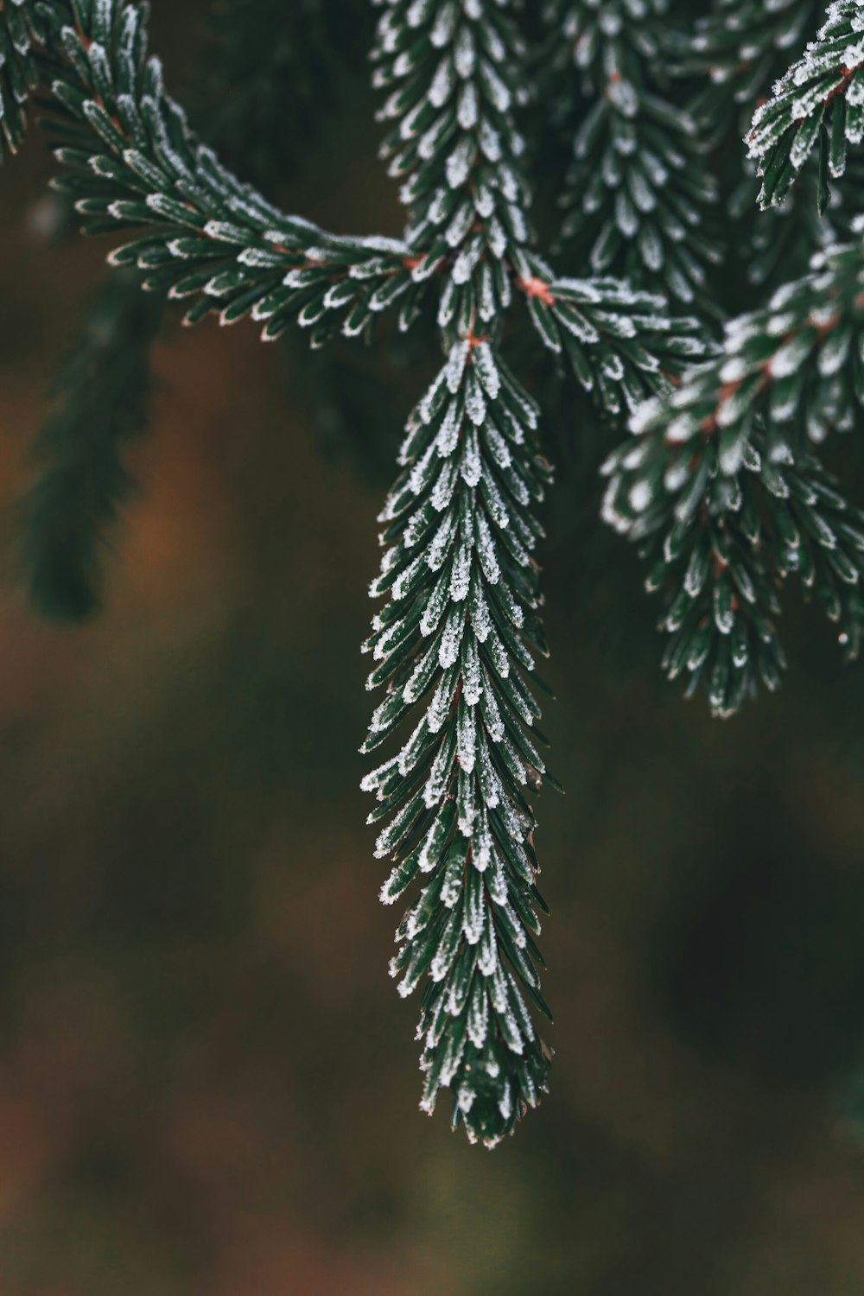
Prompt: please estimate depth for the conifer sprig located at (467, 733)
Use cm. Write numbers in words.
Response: fifteen centimetres

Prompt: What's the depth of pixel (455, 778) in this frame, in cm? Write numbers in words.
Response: fifteen centimetres

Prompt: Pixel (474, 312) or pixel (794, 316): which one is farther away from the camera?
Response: pixel (474, 312)

